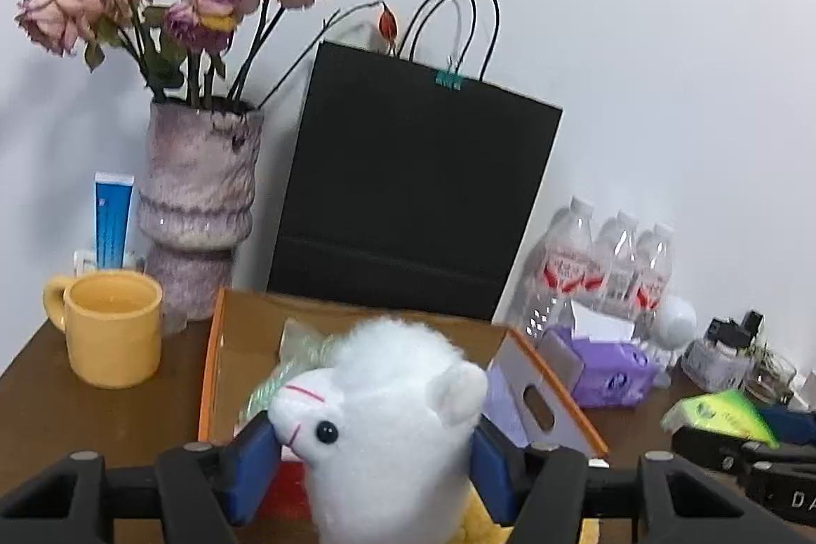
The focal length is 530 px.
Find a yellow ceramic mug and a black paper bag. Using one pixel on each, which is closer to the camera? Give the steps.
Yellow ceramic mug: at (113, 329), depth ≈ 41.6 cm
Black paper bag: at (415, 182), depth ≈ 52.4 cm
Comparison: 41.6 < 52.4
Closer to the camera: yellow ceramic mug
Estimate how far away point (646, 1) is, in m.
0.550
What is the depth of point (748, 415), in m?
0.226
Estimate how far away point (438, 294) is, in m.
0.577
